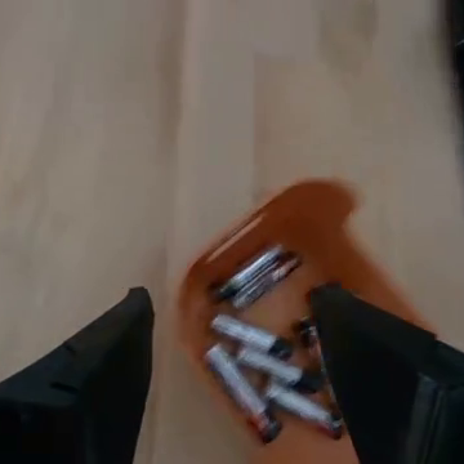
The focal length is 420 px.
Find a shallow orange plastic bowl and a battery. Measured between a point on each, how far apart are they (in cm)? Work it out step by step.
Shallow orange plastic bowl: at (299, 219), depth ~ 20.9 cm
Battery: at (240, 388), depth ~ 19.2 cm
Gap in the image plane ~ 8.5 cm
Depth gap = 20.9 - 19.2 = 1.7 cm
Total distance = sqrt(gap in the image plane**2 + depth gap**2) = sqrt(8.5**2 + 1.7**2) = 8.7 cm
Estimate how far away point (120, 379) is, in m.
0.075
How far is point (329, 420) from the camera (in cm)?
20.1
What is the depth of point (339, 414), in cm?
20.3
